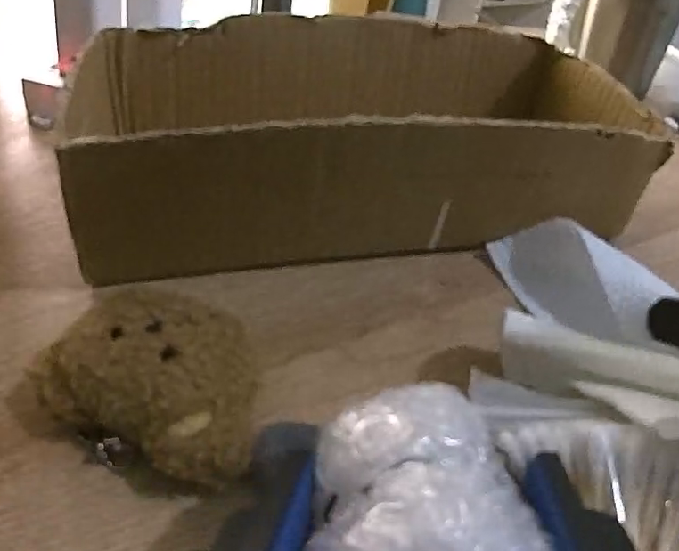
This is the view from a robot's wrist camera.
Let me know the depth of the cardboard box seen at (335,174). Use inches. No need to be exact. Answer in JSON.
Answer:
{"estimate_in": 7}
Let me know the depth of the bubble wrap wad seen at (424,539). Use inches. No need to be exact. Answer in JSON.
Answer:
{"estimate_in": 3}
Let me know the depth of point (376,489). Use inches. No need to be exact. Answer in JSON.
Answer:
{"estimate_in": 4}
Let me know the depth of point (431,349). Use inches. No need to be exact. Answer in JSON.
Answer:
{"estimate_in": 8}
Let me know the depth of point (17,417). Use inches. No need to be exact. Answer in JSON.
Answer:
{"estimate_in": 6}
